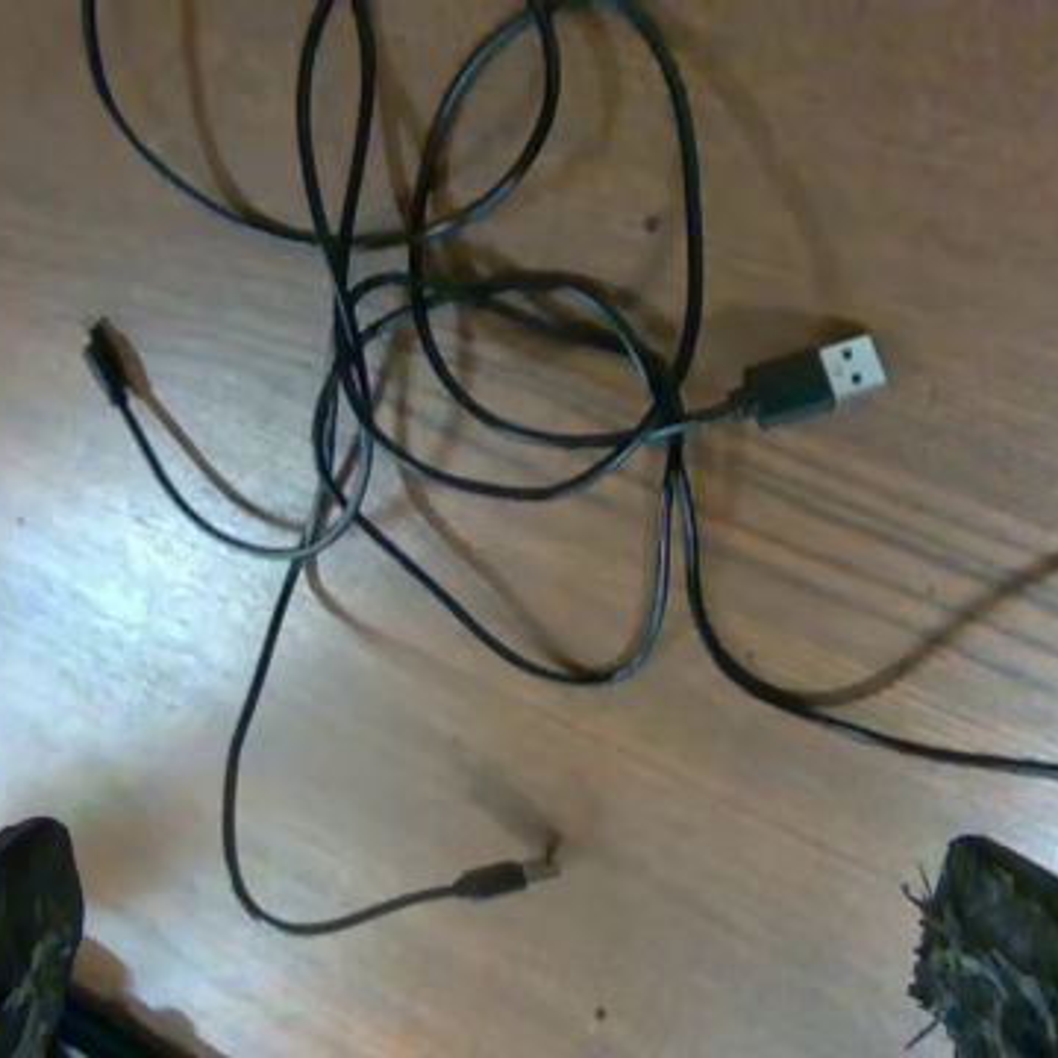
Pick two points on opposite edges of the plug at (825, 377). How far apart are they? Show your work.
Real span ~ 3.4 cm
Endpoints: (734, 405), (881, 361)
Span in pixels = sqrt((881 - 734)**2 + (405 - 361)**2) = 153 px
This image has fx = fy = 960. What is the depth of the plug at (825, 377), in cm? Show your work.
Depth = focal length * real span / span in pixels = 960 * 3.4 / 153 = 21.3 cm
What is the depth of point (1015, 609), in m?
0.223
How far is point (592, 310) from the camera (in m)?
0.245
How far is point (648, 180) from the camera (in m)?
0.231
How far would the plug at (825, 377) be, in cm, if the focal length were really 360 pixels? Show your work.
Depth = focal length * real span / span in pixels = 360 * 3.4 / 153 = 8.0 cm
